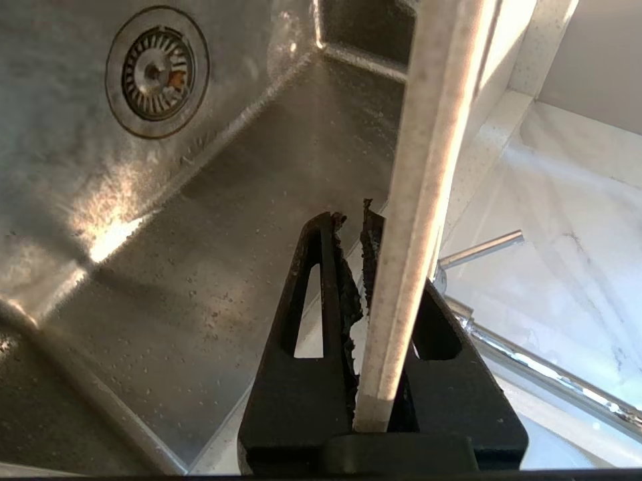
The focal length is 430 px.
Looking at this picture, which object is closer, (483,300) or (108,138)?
(108,138)

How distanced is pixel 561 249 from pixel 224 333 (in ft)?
1.295

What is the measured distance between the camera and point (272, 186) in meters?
0.466

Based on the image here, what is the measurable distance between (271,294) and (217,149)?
185mm

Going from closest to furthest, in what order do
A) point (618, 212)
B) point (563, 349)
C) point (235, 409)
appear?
point (235, 409)
point (563, 349)
point (618, 212)

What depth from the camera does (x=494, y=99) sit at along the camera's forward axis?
0.600 m

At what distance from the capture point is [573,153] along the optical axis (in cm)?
58.3

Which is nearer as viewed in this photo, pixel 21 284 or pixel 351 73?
pixel 21 284

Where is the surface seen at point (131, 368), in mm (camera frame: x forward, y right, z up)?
(365, -164, -111)

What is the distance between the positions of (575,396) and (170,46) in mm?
469

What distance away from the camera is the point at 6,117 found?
0.291 meters

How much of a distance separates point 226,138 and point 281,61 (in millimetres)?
118

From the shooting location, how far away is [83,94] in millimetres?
331

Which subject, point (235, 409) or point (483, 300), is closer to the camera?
point (235, 409)

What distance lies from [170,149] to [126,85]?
84 mm

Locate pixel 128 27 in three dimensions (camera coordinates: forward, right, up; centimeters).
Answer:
(33.5, -15.3, 16.9)

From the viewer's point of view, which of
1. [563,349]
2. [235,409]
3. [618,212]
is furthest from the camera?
[618,212]

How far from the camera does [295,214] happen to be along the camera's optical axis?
0.451 metres

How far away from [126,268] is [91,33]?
8.19 inches

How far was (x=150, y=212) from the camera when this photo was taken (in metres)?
0.441

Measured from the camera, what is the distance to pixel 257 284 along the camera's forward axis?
0.411 m

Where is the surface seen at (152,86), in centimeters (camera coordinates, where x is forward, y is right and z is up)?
(38.2, -15.2, 13.9)

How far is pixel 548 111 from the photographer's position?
0.628 m
